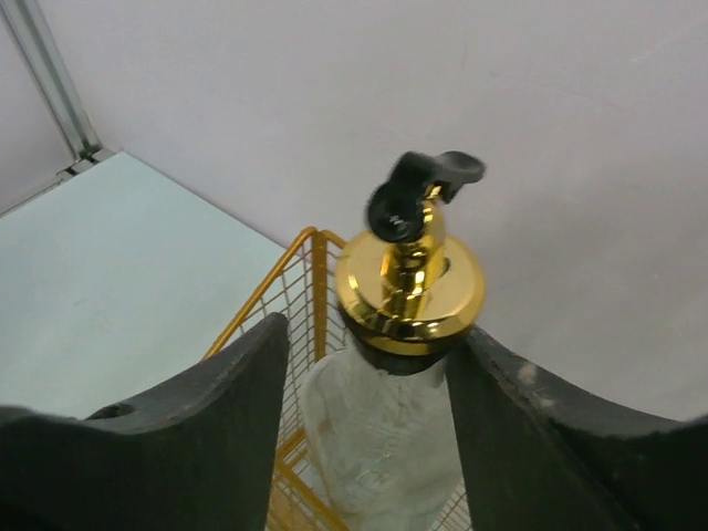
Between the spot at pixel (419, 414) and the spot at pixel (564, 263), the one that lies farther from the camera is the spot at pixel (564, 263).
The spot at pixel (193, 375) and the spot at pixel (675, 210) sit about 257 millimeters from each other.
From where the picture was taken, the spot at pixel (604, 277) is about 297 millimeters away.
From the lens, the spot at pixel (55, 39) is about 525 millimeters away.
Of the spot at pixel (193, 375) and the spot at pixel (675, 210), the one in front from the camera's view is the spot at pixel (193, 375).
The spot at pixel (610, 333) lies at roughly 323 millimeters from the camera.
